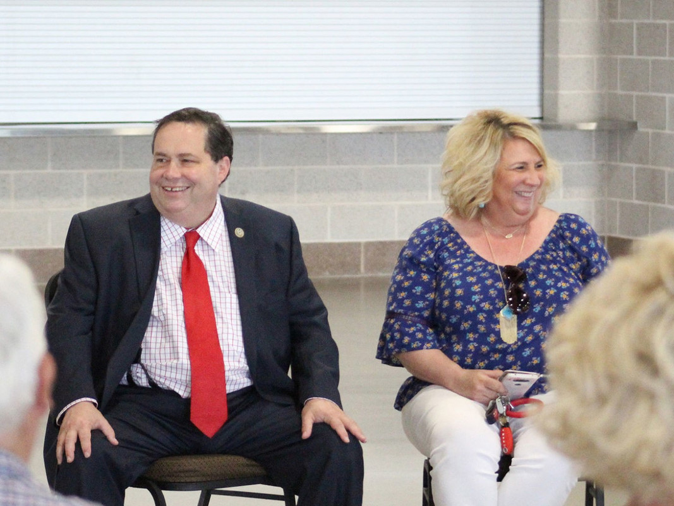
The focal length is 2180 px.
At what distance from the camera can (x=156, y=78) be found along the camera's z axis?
44.7 feet

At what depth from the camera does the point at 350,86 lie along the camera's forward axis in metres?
14.2

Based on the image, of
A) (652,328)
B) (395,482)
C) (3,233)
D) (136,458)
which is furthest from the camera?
(3,233)

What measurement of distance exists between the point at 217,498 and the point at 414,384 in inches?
62.0

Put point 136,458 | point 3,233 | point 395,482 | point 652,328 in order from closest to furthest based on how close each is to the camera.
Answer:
point 652,328
point 136,458
point 395,482
point 3,233

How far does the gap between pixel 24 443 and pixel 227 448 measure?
2.86m

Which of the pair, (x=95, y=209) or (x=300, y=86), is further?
(x=300, y=86)

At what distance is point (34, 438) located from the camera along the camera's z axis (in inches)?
102

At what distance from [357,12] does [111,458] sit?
30.4 ft

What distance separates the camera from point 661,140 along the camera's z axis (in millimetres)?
13831

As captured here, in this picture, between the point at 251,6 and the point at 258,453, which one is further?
the point at 251,6

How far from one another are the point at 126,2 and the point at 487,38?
254 centimetres

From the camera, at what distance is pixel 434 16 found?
47.0ft

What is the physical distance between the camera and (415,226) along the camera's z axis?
14608 mm

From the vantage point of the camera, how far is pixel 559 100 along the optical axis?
14.5 meters

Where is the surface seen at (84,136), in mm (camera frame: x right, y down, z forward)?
(-1534, -707, 13223)

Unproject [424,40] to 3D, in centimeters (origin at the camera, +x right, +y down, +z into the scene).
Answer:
(57, -140, 1431)

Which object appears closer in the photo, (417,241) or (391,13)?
(417,241)

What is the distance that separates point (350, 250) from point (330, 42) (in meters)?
1.40

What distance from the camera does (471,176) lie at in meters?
5.96

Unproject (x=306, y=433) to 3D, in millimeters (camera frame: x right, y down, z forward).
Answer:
(-73, 435, 5254)

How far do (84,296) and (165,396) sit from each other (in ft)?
1.06

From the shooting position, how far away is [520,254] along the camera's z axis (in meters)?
5.92
